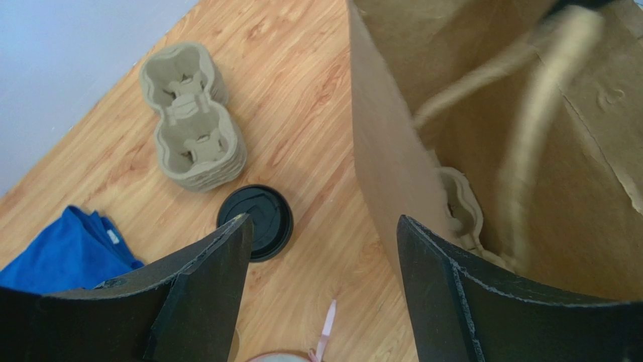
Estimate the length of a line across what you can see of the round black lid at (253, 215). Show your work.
Physical size ~ 8.5 cm
Endpoints: (232, 193), (284, 246)
Size in the image = sqrt((284 - 232)**2 + (246 - 193)**2) = 74 px
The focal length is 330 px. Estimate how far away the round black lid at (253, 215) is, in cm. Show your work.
Distance = focal length * physical size / size in the image = 330 * 8.5 / 74 = 37.9 cm
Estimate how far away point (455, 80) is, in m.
0.314
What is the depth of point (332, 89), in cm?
53.2
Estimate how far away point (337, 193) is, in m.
0.471
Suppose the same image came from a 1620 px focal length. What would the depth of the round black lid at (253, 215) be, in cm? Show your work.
Distance = focal length * physical size / size in the image = 1620 * 8.5 / 74 = 186.1 cm
